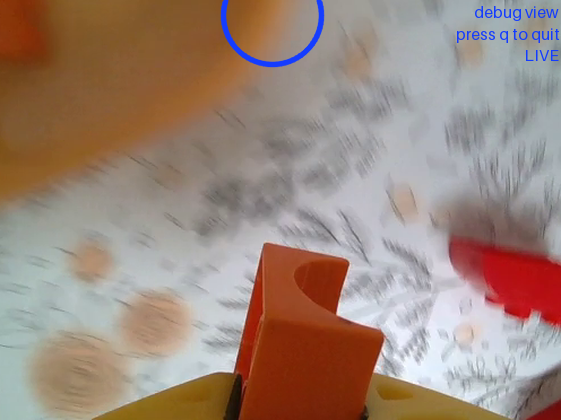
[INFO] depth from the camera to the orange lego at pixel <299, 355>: 65 millimeters.
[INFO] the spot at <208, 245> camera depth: 186 millimeters.
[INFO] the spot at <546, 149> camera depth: 188 millimeters.
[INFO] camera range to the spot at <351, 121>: 183 millimeters.
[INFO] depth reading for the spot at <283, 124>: 182 millimeters.
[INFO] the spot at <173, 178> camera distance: 183 millimeters.
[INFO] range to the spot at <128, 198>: 183 millimeters.
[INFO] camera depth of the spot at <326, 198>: 186 millimeters.
